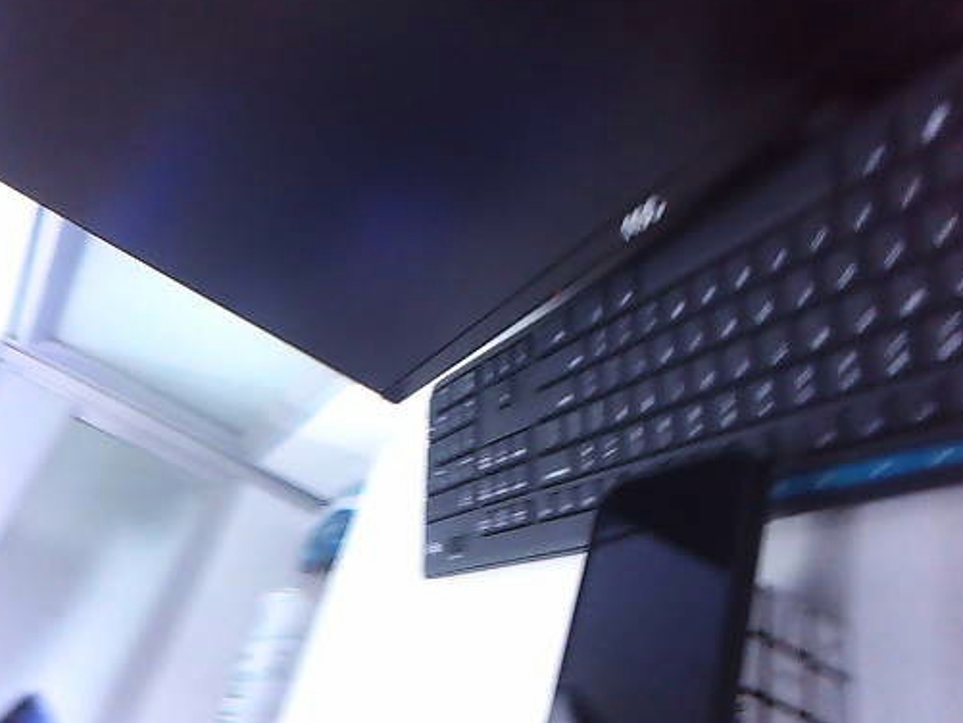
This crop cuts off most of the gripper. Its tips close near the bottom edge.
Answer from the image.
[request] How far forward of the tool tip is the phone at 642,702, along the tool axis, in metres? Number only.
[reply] 0.116
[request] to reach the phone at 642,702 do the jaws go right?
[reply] yes
